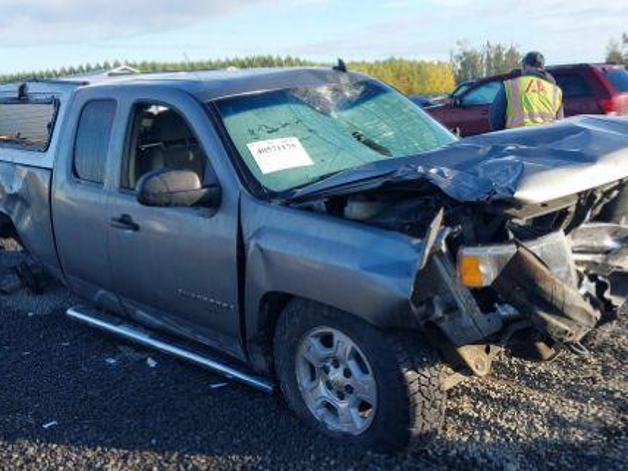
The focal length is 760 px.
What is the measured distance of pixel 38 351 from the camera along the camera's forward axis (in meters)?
5.43

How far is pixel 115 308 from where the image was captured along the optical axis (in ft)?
16.9

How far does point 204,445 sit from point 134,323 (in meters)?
1.71

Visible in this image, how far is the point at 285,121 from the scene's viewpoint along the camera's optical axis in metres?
4.43

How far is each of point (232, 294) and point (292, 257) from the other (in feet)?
1.84

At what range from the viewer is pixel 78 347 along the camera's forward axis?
548 cm

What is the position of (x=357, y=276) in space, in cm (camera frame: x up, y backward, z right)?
(-18, -335, 19)

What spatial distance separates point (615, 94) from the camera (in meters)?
11.5

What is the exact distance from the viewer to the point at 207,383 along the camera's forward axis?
4.63m

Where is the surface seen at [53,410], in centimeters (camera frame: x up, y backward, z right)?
(-103, -440, -154)

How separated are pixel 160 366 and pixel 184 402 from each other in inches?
26.3

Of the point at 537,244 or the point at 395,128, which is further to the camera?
the point at 395,128

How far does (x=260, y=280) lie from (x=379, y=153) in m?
1.17

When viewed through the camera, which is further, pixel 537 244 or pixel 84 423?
pixel 84 423

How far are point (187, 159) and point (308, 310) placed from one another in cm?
147

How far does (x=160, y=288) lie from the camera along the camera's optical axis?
14.8ft

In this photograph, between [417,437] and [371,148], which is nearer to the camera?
[417,437]

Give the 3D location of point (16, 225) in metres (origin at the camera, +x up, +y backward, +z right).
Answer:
(0.08, -5.80, -2.31)

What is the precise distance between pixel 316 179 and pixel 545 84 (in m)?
4.04

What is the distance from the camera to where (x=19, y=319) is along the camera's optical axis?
6.23 meters

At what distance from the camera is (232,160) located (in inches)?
161
